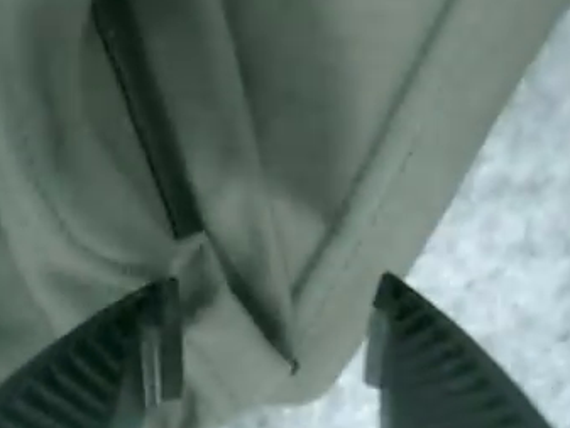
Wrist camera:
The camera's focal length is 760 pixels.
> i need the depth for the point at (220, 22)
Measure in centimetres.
It's 11.7 cm away.
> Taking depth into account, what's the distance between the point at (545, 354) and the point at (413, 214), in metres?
About 0.047 m.
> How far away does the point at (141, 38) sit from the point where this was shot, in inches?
Looks like 4.5 in.
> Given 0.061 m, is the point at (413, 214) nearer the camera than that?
no
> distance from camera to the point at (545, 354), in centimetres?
Around 16.3 cm.
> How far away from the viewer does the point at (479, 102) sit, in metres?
Somewhere near 0.135 m.
